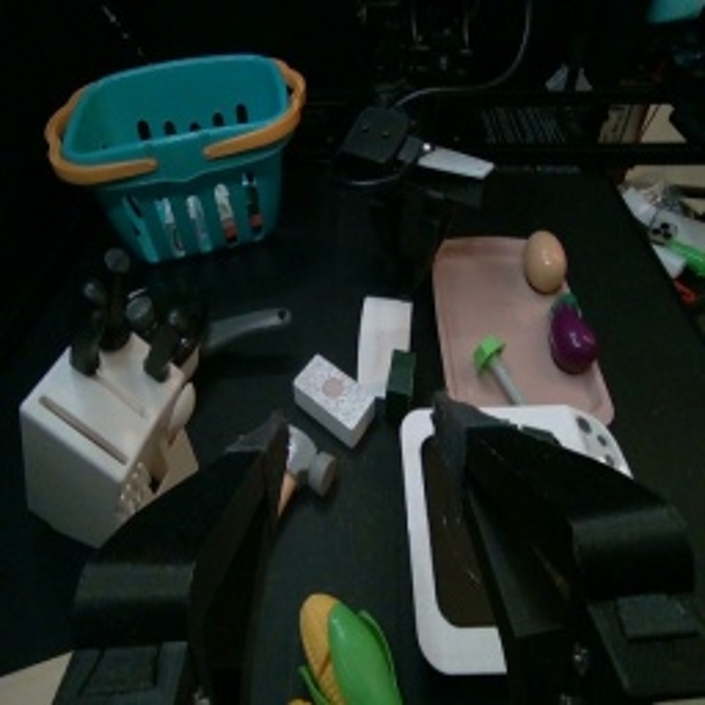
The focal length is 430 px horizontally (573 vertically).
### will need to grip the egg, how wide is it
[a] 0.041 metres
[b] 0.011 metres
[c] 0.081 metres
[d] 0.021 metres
[a]

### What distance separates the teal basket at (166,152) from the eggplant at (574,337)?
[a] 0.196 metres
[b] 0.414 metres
[b]

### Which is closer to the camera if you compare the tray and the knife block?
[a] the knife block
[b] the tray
[a]

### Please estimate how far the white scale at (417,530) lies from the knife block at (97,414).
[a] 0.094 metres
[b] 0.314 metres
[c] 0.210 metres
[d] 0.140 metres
[c]

